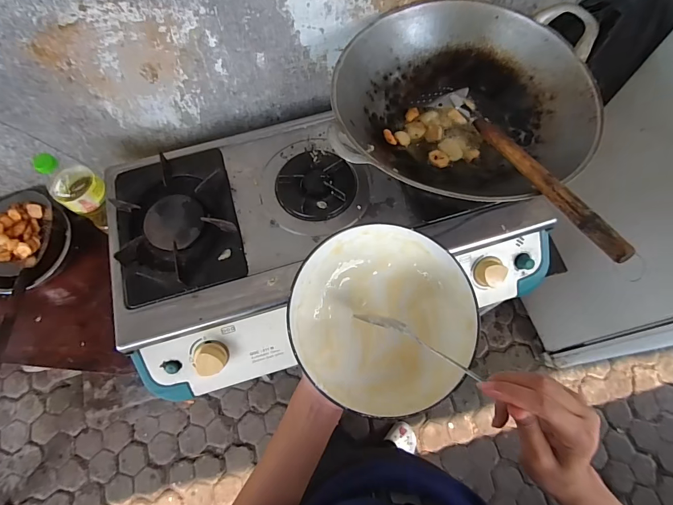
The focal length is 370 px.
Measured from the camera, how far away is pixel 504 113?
623mm

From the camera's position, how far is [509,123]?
2.031 feet

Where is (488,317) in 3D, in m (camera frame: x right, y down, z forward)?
(0.583, 0.251, 1.416)

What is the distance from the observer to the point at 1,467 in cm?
125.2

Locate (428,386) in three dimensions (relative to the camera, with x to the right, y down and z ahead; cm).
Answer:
(8.6, 12.5, 34.3)

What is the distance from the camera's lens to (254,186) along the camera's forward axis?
2.123 feet

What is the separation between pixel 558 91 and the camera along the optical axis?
1.875 ft

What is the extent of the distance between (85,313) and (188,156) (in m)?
0.38

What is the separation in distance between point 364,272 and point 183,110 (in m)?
0.52

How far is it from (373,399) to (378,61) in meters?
0.53

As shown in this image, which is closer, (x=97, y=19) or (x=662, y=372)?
(x=97, y=19)

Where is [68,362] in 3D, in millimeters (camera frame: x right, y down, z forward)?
(-515, 211, 704)

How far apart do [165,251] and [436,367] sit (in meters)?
0.46

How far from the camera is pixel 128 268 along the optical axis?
1.933ft

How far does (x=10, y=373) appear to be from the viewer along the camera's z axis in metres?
1.34

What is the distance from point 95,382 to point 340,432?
2.931ft

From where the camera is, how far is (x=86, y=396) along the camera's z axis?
130.7cm

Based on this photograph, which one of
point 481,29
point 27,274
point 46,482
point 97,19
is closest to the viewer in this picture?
point 97,19

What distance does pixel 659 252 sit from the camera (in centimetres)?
86.0

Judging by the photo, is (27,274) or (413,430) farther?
(413,430)

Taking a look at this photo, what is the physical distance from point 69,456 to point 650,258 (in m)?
1.83

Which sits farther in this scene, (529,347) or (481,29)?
(529,347)

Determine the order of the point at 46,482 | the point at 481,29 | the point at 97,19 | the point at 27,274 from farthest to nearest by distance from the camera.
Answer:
the point at 46,482, the point at 27,274, the point at 481,29, the point at 97,19
